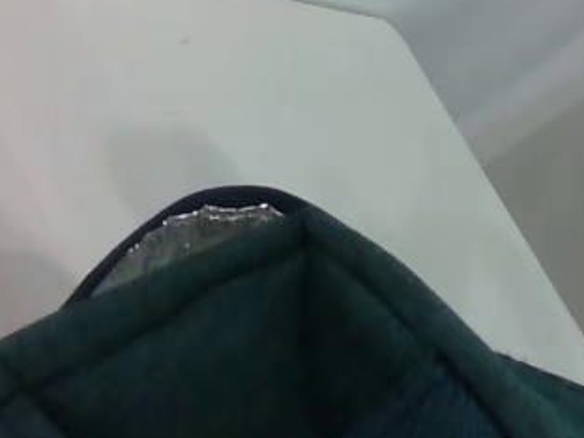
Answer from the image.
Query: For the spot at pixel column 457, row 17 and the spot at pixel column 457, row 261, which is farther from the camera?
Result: The spot at pixel column 457, row 17.
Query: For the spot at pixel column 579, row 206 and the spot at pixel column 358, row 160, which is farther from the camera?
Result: The spot at pixel column 579, row 206.
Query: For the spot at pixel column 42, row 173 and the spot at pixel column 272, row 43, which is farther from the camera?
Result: The spot at pixel column 272, row 43.
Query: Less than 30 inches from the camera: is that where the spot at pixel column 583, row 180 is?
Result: No.
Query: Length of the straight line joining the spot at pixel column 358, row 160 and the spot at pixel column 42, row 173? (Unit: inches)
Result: 11.1 inches.
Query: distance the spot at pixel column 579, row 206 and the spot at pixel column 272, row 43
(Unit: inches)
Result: 30.7 inches.
